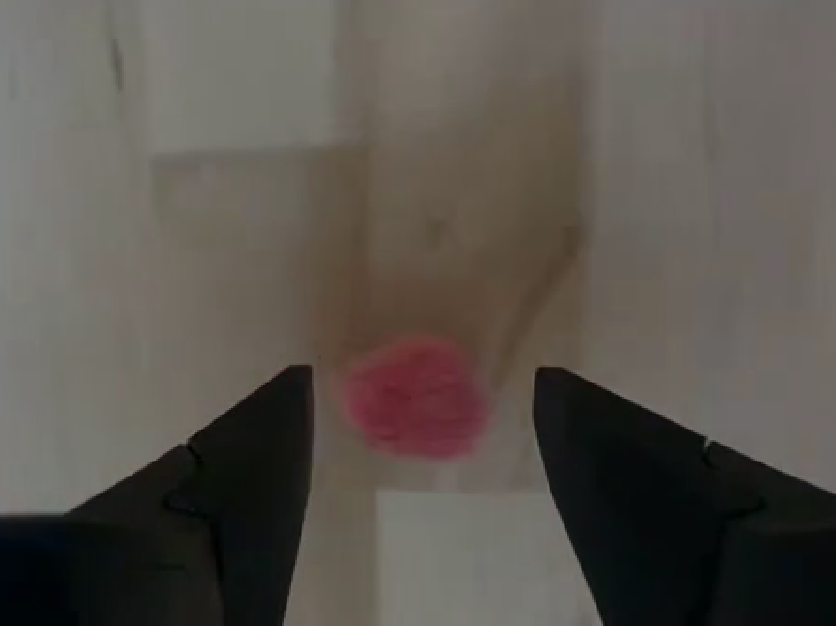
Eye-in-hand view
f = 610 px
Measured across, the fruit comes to 0.028 m.
